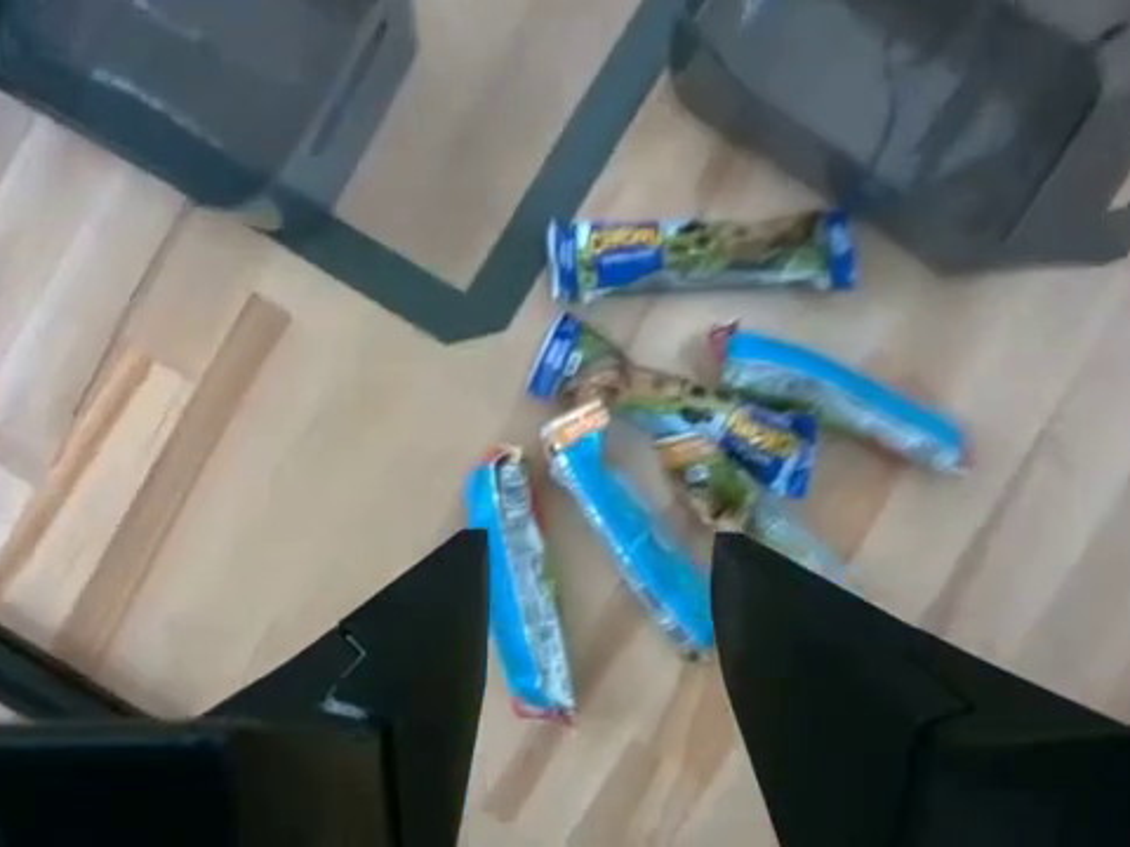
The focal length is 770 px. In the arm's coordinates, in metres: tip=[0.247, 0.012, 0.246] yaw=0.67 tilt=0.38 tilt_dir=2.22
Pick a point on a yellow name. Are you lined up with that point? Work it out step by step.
Yellow name: pixel (610, 238)
Going straight down, the gripper lands at: (551, 486)
Offset right in the image ≈ 0.026 m
Offset up in the image ≈ 0.110 m
Image right, in the arm's axes = (cos(yaw), sin(yaw)) = (cos(0.67), sin(0.67)) = (0.784, 0.621)
Image up, in the arm's axes = (-sin(yaw), cos(yaw)) = (-0.621, 0.784)
Move = offset right · image right + offset up · image up = 0.026 · (0.784, 0.621) + 0.110 · (-0.621, 0.784) = (-0.048, 0.102) m
Target = tip + move = (0.247, 0.012) + (-0.048, 0.102) = (0.199, 0.114) m
Distance to move = √((-0.048)² + 0.102²) = 0.113 m
Lined up (within 0.02 m)? 0.113 ≥ 0.02, so no
